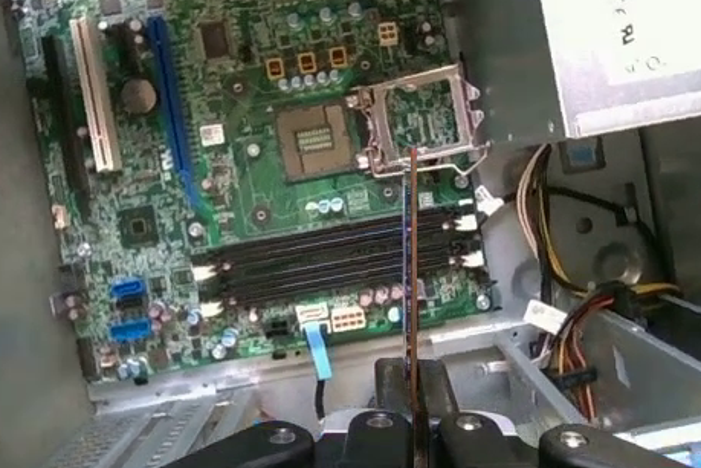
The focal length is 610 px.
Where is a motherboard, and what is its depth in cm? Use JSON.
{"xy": [231, 107], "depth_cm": 34.9}
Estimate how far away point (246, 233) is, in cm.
35.1
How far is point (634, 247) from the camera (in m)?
0.366
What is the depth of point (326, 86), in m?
0.349
